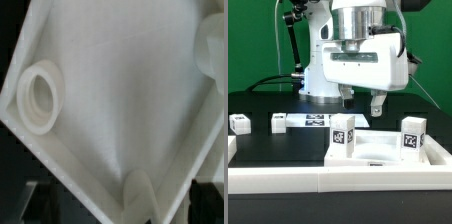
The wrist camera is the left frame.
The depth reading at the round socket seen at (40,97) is 0.154m.
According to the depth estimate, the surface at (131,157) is 0.173m from the camera.
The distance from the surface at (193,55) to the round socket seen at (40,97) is 0.152m.
